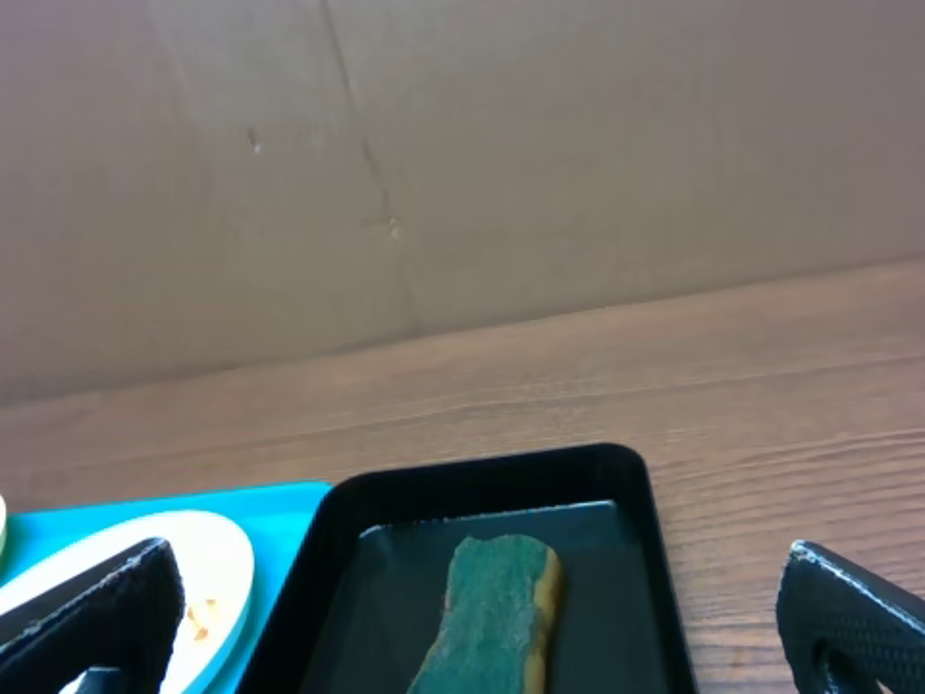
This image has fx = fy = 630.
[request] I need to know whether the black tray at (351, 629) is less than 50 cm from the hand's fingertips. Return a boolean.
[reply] true
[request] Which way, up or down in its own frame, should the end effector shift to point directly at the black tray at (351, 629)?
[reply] down
